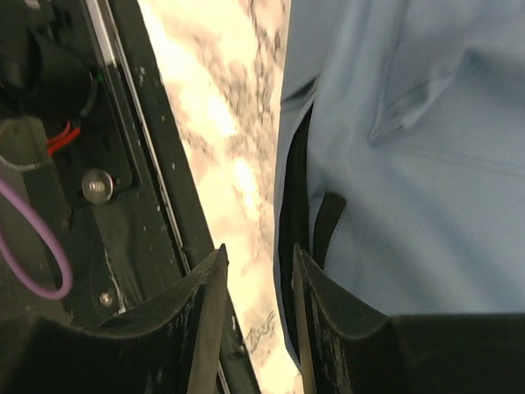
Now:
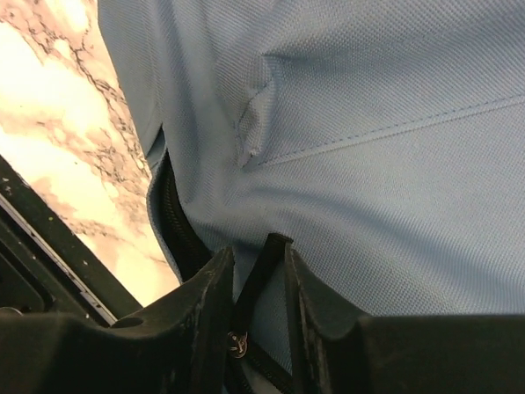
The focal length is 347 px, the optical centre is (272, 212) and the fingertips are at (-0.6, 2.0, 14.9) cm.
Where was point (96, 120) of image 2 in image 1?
[242, 56]
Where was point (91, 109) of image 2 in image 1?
[242, 46]
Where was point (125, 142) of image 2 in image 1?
[257, 85]
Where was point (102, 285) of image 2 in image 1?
[178, 189]
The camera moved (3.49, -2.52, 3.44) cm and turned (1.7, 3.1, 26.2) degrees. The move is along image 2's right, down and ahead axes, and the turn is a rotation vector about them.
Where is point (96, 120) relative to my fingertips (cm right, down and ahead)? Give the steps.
Same point in image 1: (242, 56)
Lens distortion: small
Corrected for the turn = (242, 56) rotated by (-1.7, -3.1, -26.2) degrees = (160, 100)
Shift in x = 160 - 96 = 64 px
Pixels from centre = 160 - 272 = -112 px
Depth = (focal length * move right - pixels from centre * move ahead) / shift = (347 * 3.49 - (-112) * 3.44) / 64 = (1211.03 - (-385.28)) / 64 = 1596.31 / 64 = 24.9 cm
Right of the camera ≈ -12.8 cm
Down from the camera ≈ -6.8 cm
Offset = (right, down, depth) - fingertips = (-12.8, -6.8, 24.9) - (-0.6, 2.0, 14.9) = (-12.2, -8.8, 10.0) cm
Between the fingers? no
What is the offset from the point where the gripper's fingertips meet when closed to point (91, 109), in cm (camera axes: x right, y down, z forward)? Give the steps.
Same point in image 1: (242, 46)
Lens distortion: small
Corrected for the turn = (242, 46) rotated by (-1.7, -3.1, -26.2) degrees = (156, 91)
Shift in x = 156 - 91 = 65 px
Pixels from centre = 156 - 272 = -116 px
Depth = (focal length * move right - pixels from centre * move ahead) / shift = (347 * 3.49 - (-116) * 3.44) / 65 = (1211.03 - (-399.04)) / 65 = 1610.07 / 65 = 24.8 cm
Right of the camera ≈ -13.1 cm
Down from the camera ≈ -7.5 cm
Offset = (right, down, depth) - fingertips = (-13.1, -7.5, 24.8) - (-0.6, 2.0, 14.9) = (-12.5, -9.5, 9.9) cm
Between the fingers? no
